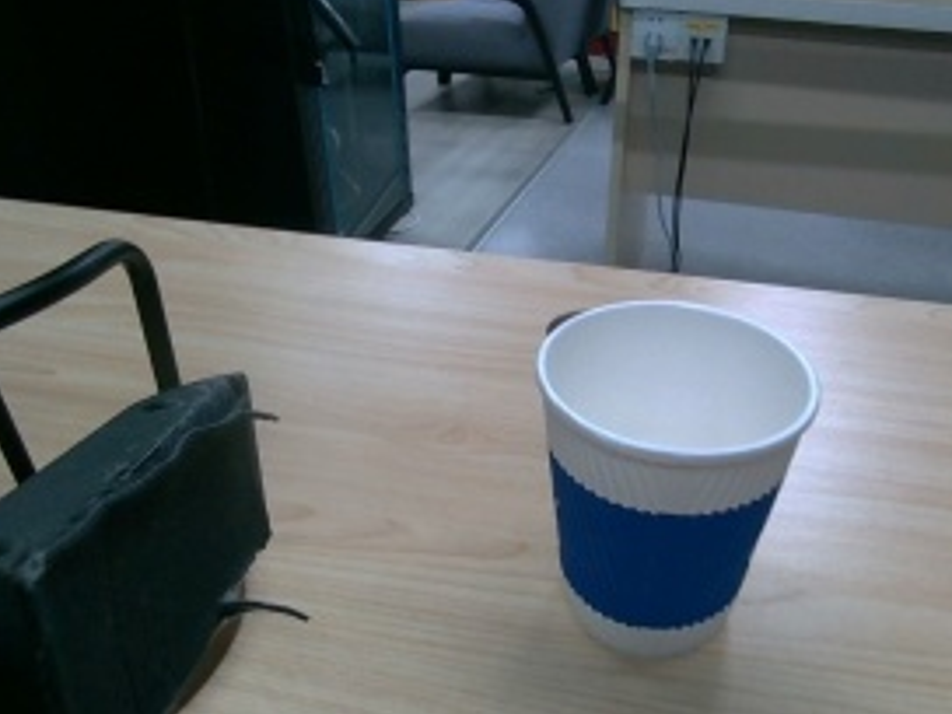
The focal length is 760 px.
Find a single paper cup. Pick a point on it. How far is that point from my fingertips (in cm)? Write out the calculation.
Where the fingertips would meet: at (631, 414), depth ≈ 11.2 cm
Single paper cup: at (677, 470), depth ≈ 18.6 cm
Ahead = object depth − fingertip depth = 18.6 − 11.2 = 7.4 cm
Right of the fingertips ≈ 1.7 cm
Down from the fingertips ≈ 1.9 cm
Total distance = √(ahead² + right² + down²) = √(7.4² + 1.7² + 1.9²) = 7.8 cm
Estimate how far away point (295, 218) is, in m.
1.559
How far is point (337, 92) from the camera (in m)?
1.640
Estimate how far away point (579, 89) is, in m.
3.731
